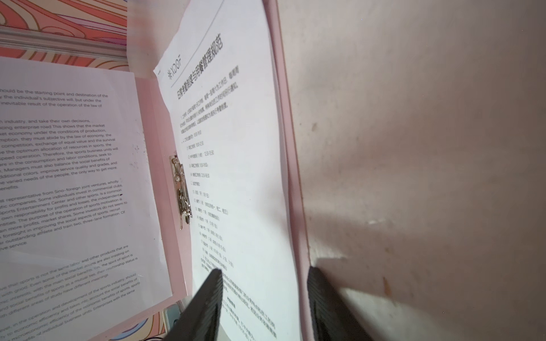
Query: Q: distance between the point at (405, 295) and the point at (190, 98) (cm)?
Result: roughly 19.4 centimetres
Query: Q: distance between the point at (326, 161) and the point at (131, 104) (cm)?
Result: roughly 28.2 centimetres
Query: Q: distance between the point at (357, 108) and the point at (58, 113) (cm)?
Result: roughly 30.6 centimetres
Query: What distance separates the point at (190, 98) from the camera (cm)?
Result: It's 18.1 centimetres away.
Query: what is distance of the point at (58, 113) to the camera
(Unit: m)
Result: Close to 0.216 metres.
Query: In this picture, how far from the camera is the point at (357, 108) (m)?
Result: 0.066 metres from the camera.
